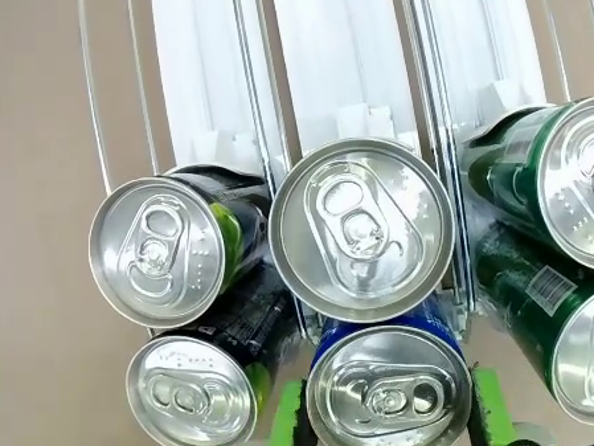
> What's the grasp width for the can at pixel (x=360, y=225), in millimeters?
51 mm
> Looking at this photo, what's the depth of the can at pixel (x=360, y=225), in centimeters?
12.9 cm
